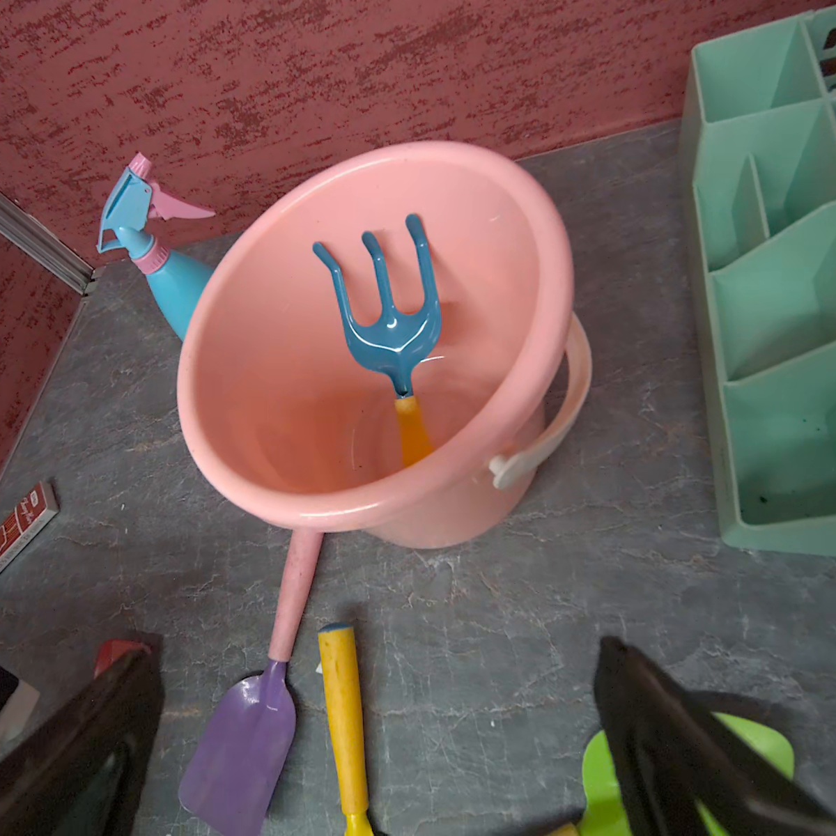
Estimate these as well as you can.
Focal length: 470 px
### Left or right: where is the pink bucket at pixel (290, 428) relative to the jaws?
It's left for the pink bucket at pixel (290, 428).

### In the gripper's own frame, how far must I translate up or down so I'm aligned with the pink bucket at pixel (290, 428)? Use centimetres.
The up/down move of the end effector in its own frame that lines it up with the pink bucket at pixel (290, 428) is 7.0 cm down.

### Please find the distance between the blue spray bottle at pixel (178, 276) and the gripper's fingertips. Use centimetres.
Close to 41.4 cm.

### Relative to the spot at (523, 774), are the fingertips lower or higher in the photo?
In the photo, the fingertips appear higher than the spot at (523, 774).

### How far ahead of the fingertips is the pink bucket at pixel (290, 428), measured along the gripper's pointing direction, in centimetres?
Estimated 22.7 cm.

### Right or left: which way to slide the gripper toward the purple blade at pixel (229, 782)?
The purple blade at pixel (229, 782)? left.

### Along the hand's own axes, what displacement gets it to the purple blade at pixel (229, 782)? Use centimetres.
It's 10.2 cm to the left, 27.8 cm down and 12.2 cm forward.

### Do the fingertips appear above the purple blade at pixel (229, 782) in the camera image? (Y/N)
Y.

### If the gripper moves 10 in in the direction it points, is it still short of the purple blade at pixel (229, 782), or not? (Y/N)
N

